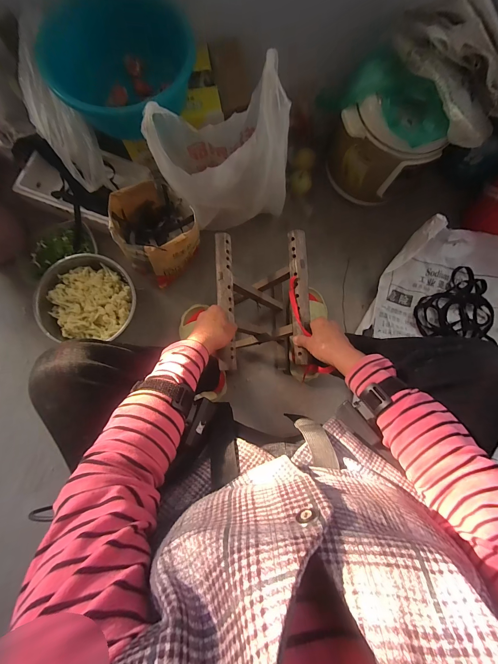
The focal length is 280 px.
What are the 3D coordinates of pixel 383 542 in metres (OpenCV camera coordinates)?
(0.085, 0.133, 0.175)

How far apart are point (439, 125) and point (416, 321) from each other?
19.09 inches

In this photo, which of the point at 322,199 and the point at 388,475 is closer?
the point at 388,475

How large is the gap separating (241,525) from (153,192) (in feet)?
2.358

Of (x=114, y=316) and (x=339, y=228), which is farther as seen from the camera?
(x=339, y=228)

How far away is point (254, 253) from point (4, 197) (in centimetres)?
73.2

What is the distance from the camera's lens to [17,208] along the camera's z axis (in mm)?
818

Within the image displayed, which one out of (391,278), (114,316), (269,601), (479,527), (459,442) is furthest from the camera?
(391,278)

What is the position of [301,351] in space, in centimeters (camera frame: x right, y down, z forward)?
(10.0, 3.6, 52.6)

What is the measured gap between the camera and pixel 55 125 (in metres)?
0.633

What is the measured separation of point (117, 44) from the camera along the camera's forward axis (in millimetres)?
654

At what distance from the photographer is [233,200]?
2.308ft

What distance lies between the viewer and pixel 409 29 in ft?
1.901

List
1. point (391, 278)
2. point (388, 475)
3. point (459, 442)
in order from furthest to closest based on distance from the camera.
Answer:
point (391, 278)
point (388, 475)
point (459, 442)

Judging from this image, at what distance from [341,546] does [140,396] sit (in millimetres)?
260

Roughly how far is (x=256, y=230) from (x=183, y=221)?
288 mm

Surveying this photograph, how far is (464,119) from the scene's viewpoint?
565 mm

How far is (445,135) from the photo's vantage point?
0.604m

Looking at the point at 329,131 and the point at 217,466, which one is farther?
the point at 329,131

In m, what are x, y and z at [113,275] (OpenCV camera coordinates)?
(-0.365, -0.152, 0.747)

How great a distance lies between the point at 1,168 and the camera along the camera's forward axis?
77.4 centimetres

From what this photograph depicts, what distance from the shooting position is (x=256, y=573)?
15.0 cm

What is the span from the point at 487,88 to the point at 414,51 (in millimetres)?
182
